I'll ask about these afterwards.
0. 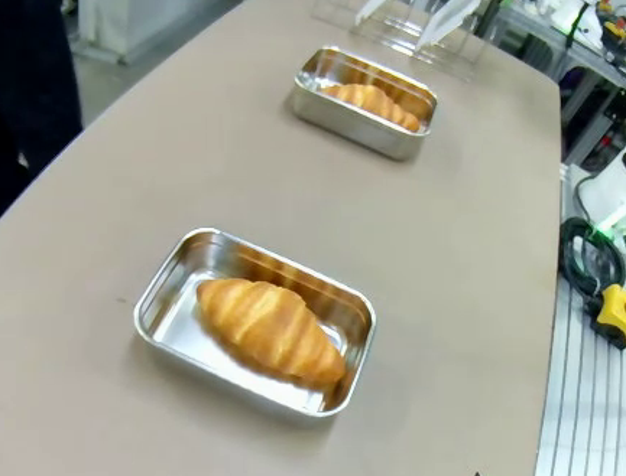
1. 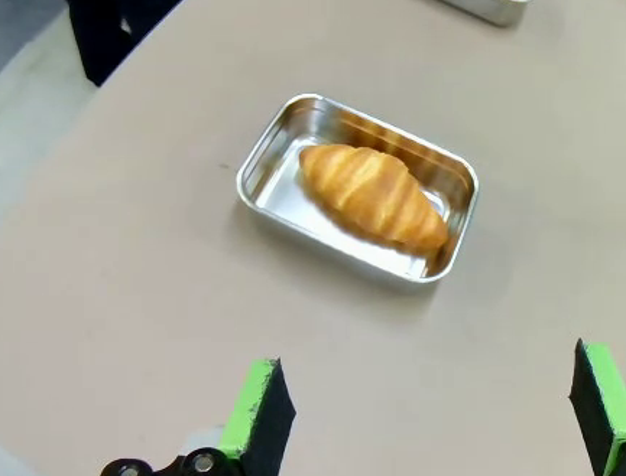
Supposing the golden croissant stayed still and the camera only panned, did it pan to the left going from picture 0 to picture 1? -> yes
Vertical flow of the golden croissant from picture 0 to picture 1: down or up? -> up
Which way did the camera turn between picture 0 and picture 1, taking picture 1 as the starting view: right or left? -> right
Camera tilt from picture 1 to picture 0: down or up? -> up
